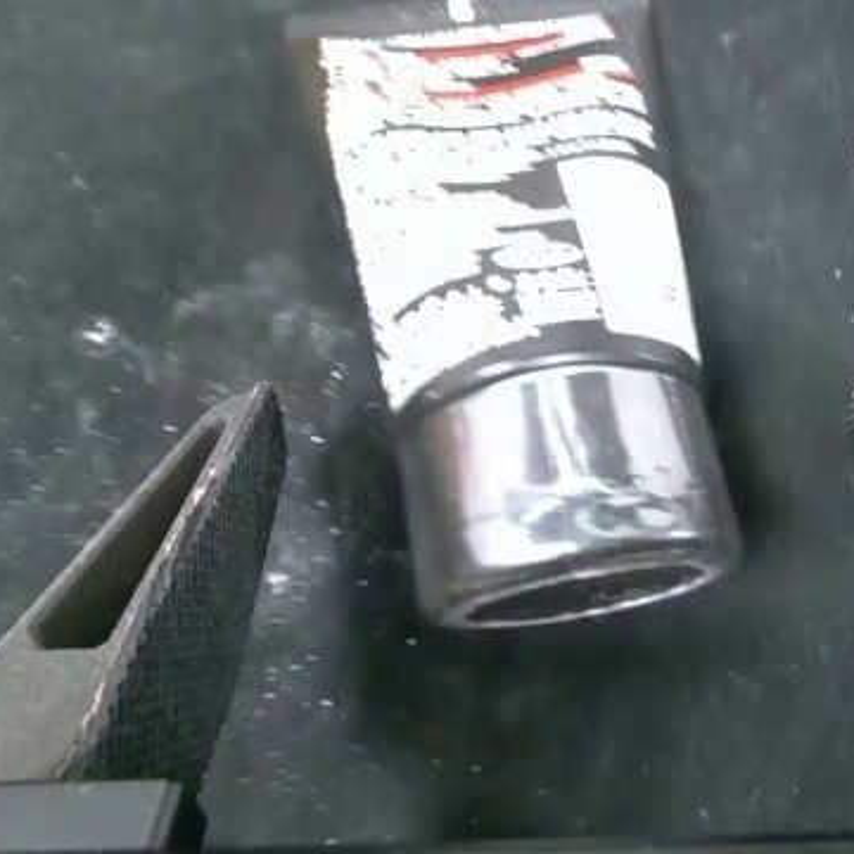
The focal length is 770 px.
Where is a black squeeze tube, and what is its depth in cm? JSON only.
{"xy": [508, 214], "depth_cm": 11.9}
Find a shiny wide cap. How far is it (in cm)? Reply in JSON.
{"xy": [568, 496], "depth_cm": 9.9}
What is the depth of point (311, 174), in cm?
15.6
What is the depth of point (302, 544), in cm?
14.0
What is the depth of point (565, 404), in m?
0.103
